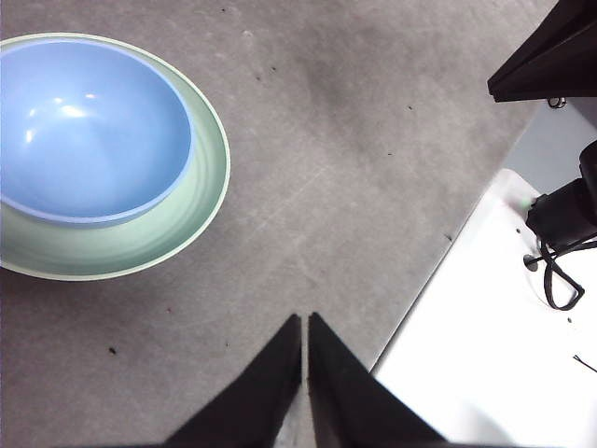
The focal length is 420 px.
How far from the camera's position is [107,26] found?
0.372 m

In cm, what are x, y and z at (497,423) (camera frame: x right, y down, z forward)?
(16.5, 17.1, 36.6)

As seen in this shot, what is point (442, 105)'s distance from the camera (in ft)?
1.686

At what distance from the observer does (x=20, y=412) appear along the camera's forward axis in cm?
24.5

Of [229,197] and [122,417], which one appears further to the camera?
[229,197]

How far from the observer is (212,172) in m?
0.306

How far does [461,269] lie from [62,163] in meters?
0.353

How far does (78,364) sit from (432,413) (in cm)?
26.5

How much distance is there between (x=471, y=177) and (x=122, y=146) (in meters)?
0.366

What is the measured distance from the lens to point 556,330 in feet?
1.428

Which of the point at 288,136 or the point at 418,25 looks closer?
the point at 288,136

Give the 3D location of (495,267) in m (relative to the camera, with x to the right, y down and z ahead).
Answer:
(0.195, 0.044, 0.437)

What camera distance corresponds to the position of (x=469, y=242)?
0.438 metres

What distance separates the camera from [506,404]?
377mm

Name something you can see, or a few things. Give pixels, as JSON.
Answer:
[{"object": "black cable", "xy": [548, 278]}]

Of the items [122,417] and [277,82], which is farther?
[277,82]

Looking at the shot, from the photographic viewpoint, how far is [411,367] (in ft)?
1.163
